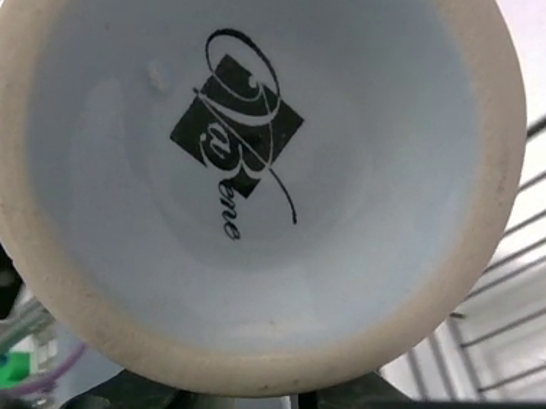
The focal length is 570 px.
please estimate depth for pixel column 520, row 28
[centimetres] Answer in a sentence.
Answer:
Pixel column 520, row 28 has a depth from the camera of 43.1 cm.
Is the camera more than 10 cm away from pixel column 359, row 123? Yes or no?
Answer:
No
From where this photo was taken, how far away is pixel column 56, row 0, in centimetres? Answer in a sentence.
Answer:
From where the picture was taken, pixel column 56, row 0 is about 7.3 cm away.
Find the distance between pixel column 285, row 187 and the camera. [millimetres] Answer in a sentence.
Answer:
In this image, the depth of pixel column 285, row 187 is roughly 88 mm.
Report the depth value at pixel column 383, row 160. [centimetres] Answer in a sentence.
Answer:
From the lens, pixel column 383, row 160 is about 8.6 cm away.
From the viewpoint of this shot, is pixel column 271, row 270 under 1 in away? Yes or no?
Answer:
No
